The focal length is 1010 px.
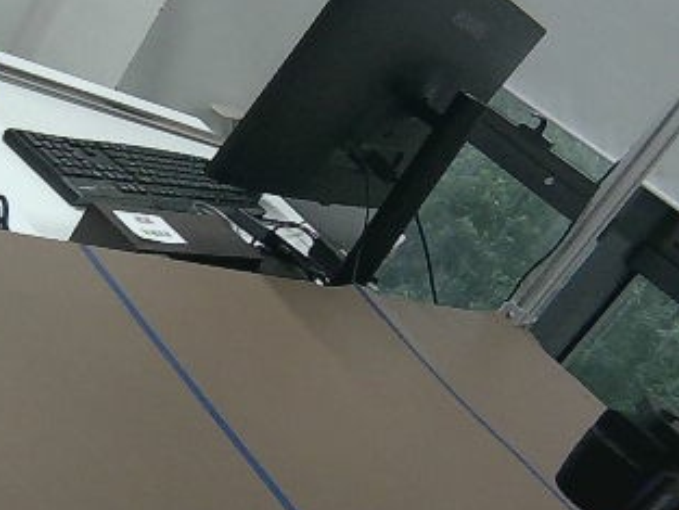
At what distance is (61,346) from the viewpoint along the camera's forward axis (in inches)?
25.20

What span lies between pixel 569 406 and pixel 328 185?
0.395 meters

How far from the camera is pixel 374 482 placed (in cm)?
75.1

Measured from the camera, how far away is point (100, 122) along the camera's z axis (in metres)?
1.469

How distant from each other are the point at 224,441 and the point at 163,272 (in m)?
0.222

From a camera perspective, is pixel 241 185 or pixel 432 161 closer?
pixel 241 185

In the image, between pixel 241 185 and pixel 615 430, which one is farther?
pixel 241 185

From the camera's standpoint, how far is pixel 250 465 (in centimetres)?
66.2

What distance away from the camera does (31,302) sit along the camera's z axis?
66.2 centimetres

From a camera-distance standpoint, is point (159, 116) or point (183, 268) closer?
point (183, 268)

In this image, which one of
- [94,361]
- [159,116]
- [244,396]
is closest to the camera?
[94,361]

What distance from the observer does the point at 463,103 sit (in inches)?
47.34

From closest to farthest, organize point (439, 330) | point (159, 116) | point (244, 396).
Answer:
point (244, 396), point (439, 330), point (159, 116)

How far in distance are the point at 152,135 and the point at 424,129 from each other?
47.4cm

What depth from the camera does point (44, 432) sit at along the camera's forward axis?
549 millimetres

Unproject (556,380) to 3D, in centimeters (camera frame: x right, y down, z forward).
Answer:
(27.2, 16.0, 131.6)

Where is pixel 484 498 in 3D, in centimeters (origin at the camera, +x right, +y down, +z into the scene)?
(12.0, 20.4, 85.6)

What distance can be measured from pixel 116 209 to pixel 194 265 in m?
0.158

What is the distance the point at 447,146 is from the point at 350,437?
517 mm

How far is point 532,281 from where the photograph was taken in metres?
1.425

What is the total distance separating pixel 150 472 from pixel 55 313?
0.491 feet

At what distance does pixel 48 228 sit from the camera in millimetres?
1040

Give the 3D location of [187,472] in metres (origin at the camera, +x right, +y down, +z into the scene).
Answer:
(-0.092, 0.133, 0.606)
